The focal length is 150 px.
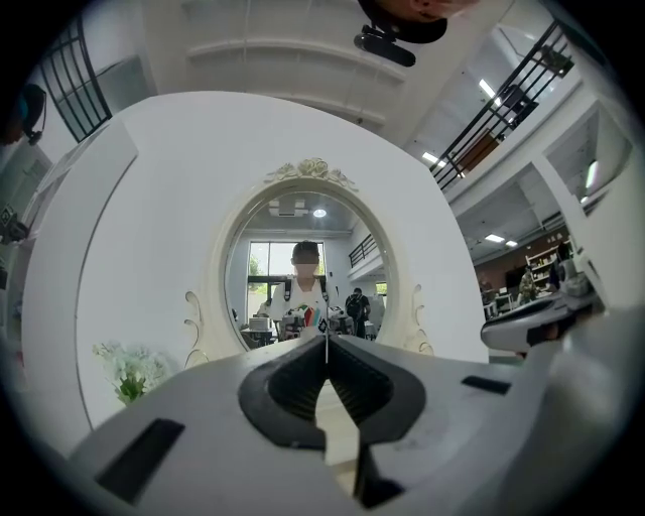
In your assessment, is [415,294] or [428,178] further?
[428,178]

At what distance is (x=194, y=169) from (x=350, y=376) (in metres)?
0.70

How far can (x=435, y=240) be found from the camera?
56.9 cm

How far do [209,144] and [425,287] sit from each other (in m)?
1.01

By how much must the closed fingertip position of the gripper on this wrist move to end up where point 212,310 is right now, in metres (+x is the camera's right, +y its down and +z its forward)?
(-0.247, 0.058, 0.162)

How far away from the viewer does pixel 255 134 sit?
1.717 ft

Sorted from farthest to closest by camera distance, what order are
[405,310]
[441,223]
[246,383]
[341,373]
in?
[441,223] > [405,310] > [341,373] > [246,383]

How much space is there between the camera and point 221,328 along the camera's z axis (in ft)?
0.87

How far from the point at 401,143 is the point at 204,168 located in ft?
15.88

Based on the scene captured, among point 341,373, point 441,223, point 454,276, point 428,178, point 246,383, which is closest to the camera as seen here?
point 246,383

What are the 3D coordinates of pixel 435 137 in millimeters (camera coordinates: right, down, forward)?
(3554, -3862, 3351)

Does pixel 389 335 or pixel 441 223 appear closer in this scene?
pixel 389 335

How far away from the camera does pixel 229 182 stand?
0.41 m

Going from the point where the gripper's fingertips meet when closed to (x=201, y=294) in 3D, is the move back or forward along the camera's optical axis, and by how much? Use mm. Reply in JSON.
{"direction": "forward", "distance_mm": 166}

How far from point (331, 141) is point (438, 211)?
675 millimetres

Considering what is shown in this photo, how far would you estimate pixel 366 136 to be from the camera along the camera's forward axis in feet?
2.62

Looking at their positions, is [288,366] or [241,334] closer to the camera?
[288,366]

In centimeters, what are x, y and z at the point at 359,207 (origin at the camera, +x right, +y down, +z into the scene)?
(12.0, -17.6, 48.8)

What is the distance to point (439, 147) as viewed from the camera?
11.954 ft

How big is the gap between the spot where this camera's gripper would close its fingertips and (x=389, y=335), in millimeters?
328

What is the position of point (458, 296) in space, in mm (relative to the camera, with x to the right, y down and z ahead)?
(558, 158, 497)

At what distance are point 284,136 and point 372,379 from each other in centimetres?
80.9

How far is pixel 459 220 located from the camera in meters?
2.27

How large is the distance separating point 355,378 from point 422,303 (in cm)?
43.6

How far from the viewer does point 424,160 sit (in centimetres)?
414.3

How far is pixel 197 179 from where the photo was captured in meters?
0.39

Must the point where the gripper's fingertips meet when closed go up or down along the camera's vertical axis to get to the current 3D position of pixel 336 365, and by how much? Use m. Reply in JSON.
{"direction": "down", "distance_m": 0.021}
